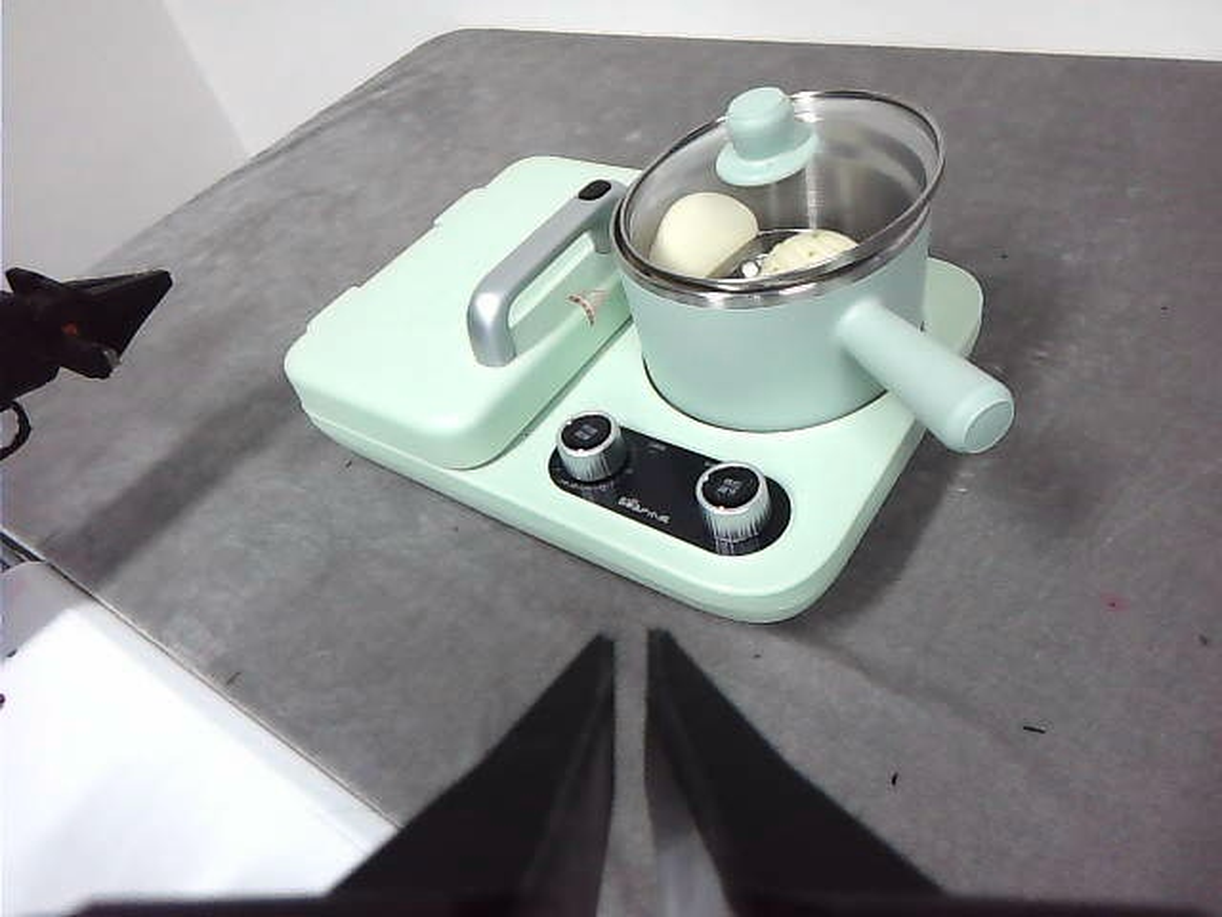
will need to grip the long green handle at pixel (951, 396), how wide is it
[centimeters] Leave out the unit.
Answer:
2.7
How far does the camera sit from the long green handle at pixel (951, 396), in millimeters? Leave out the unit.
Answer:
340
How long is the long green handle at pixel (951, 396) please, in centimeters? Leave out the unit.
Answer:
8.6
